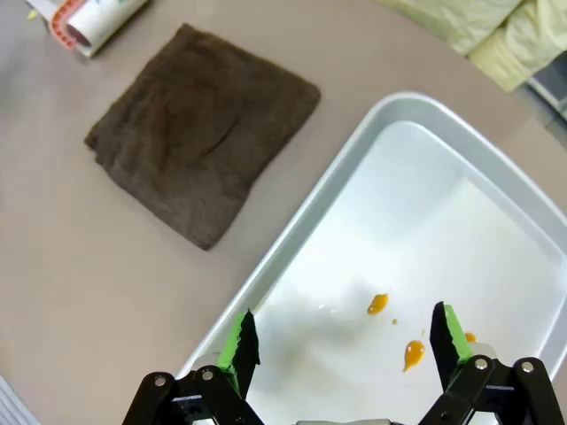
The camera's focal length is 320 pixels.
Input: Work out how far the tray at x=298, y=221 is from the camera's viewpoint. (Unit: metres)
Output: About 0.224 m.
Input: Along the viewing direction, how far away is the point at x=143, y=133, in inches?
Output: It's about 9.9 in away.
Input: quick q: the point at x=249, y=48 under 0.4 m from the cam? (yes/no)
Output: yes
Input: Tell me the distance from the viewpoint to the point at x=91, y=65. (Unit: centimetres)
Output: Maybe 28.0 cm.
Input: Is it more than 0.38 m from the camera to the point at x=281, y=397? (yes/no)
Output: no
